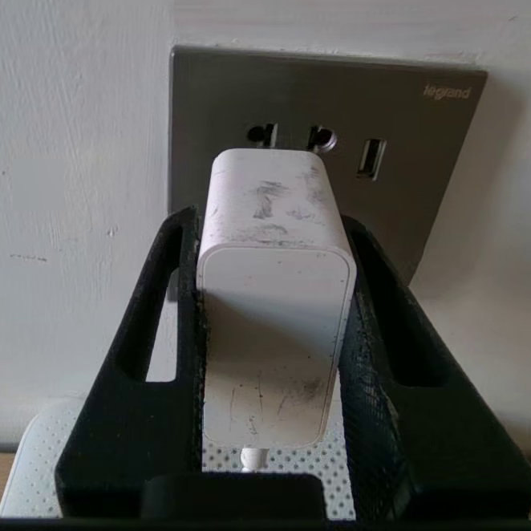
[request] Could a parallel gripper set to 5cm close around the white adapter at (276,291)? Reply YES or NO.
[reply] YES
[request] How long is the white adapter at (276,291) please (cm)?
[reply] 7.0
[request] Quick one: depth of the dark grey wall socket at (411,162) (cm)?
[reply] 15.9
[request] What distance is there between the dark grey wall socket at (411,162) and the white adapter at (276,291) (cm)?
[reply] 8.4
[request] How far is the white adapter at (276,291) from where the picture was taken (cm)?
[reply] 9.9
